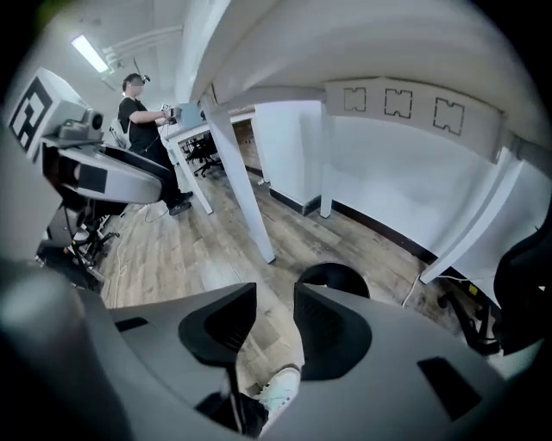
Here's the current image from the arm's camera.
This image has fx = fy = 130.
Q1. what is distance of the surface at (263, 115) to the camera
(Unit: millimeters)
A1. 707 mm.

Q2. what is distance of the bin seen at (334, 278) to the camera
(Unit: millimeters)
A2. 456 mm.

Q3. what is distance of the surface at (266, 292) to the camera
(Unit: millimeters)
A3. 593 mm.

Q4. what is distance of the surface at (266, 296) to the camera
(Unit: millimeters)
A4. 577 mm.

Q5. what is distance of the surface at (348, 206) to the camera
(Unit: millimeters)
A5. 805 mm.

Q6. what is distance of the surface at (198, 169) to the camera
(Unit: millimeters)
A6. 2200 mm.

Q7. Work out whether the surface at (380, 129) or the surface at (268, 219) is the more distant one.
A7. The surface at (268, 219).

